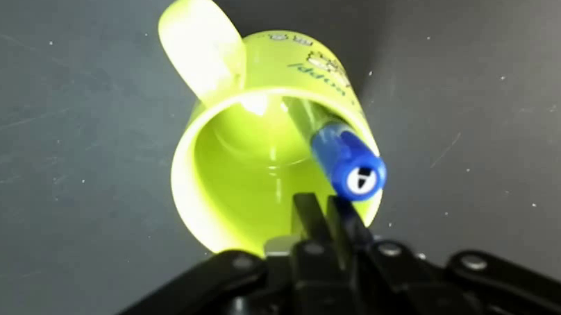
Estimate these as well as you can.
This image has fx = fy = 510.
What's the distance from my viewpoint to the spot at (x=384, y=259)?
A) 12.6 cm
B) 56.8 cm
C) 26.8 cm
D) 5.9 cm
A
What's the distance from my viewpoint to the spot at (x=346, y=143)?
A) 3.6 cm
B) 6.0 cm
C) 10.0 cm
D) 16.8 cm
D
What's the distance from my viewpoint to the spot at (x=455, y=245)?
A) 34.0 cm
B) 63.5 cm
A
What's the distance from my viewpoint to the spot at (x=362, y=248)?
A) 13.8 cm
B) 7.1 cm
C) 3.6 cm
A
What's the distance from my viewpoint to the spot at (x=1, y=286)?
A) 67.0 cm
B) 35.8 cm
B
